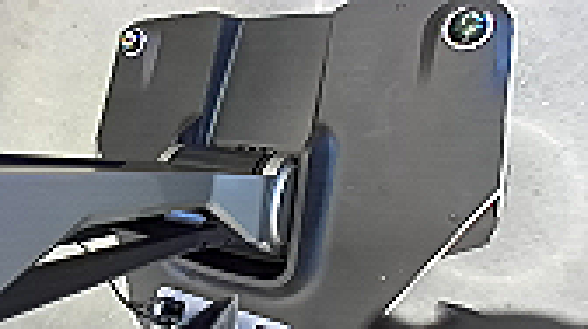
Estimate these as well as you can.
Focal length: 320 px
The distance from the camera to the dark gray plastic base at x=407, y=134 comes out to 39.4 cm.
